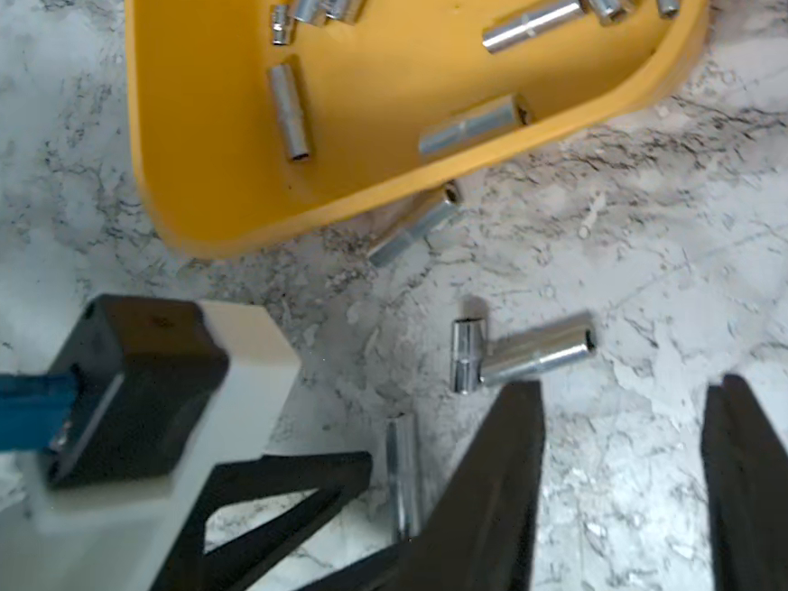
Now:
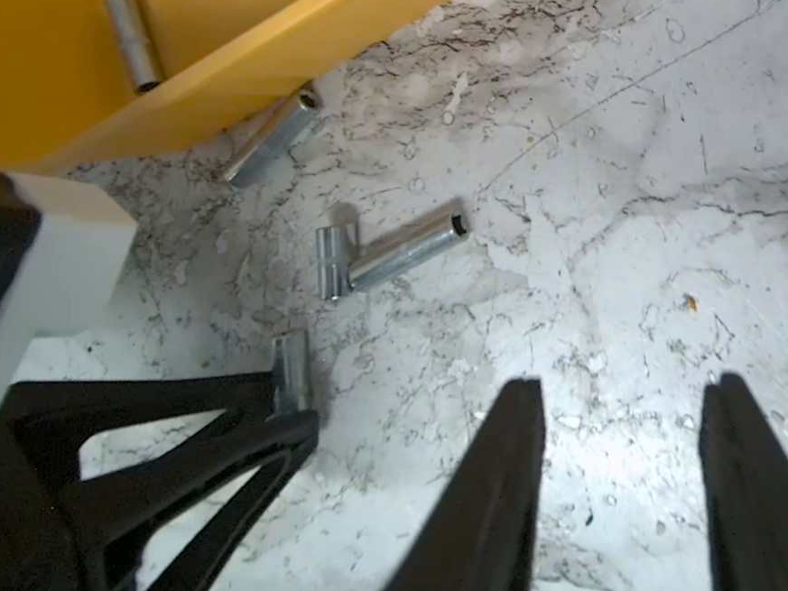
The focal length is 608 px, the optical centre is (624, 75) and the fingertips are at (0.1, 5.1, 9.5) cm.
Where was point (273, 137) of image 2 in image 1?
[416, 225]
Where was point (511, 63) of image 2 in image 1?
[650, 190]
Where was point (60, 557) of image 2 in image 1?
out of view
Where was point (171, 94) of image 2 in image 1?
[351, 206]
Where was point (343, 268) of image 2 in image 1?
[475, 364]
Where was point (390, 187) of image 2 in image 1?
[522, 289]
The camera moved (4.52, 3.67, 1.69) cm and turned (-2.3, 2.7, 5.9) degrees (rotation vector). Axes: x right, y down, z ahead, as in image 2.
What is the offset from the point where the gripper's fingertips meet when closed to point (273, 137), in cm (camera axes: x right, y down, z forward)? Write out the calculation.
In image 1: (416, 225)
Lens distortion: small
Without the rotation = (416, 225) rotated by (2.3, -2.7, -5.9) degrees = (401, 224)
Disparity in x = 401 - 273 = 128 px
Pixels from centre = 401 - 624 = -223 px
Depth = (focal length · move right - pixels from centre · move ahead) / disparity = (608 · 4.52 - (-223) · 1.69) / 128 = (2748.16 - (-376.87)) / 128 = 3125.03 / 128 = 24.4 cm
Right of the camera = (x - centre x) · depth / focal length = (273 - 624) · 24.4 / 608 = -14.1 cm
Down from the camera = (y - centre y) · depth / focal length = (137 - 75) · 24.4 / 608 = 2.5 cm
From the fingertips = (right, down, depth) - fingertips = (-14.1, 2.5, 24.4) - (0.1, 5.1, 9.5) = (-14.2, -2.6, 14.9) cm
Between the fingers? no
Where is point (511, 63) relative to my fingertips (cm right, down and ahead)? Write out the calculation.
In image 1: (650, 190)
Lens distortion: small
Without the rotation = (650, 190) rotated by (2.3, -2.7, -5.9) degrees = (632, 163)
Disparity in x = 632 - 511 = 121 px
Pixels from centre = 632 - 624 = 8 px
Depth = (focal length · move right - pixels from centre · move ahead) / disparity = (608 · 4.52 - 8 · 1.69) / 121 = (2748.16 - 13.52) / 121 = 2734.64 / 121 = 22.6 cm
Right of the camera = (x - centre x) · depth / focal length = (511 - 624) · 22.6 / 608 = -4.2 cm
Down from the camera = (y - centre y) · depth / focal length = (63 - 75) · 22.6 / 608 = -0.4 cm
From the fingertips = (right, down, depth) - fingertips = (-4.2, -0.4, 22.6) - (0.1, 5.1, 9.5) = (-4.3, -5.5, 13.1) cm
Between the fingers? no
